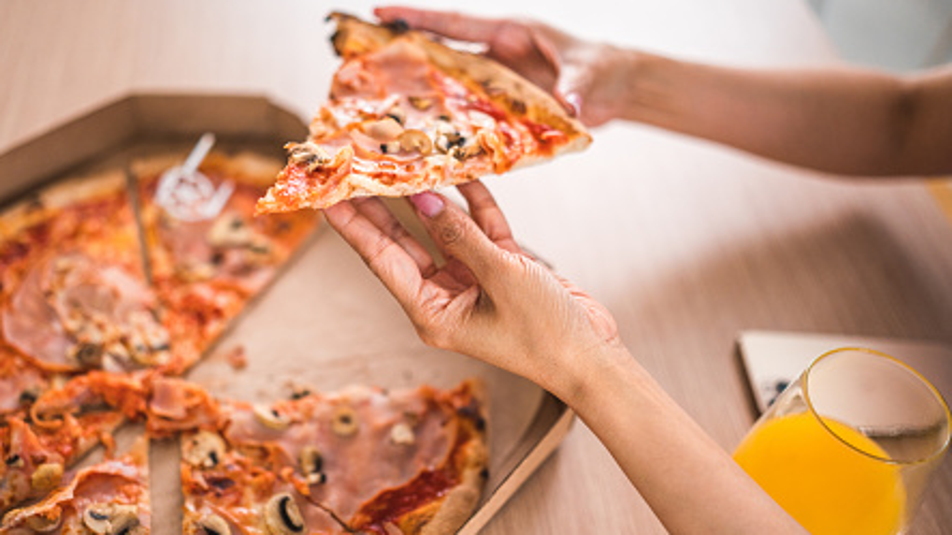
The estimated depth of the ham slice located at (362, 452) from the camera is 57 centimetres.
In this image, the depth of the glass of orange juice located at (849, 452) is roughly 45 centimetres.
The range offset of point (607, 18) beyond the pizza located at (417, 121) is 24 centimetres.
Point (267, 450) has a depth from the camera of 57 centimetres.
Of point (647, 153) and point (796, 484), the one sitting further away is point (647, 153).
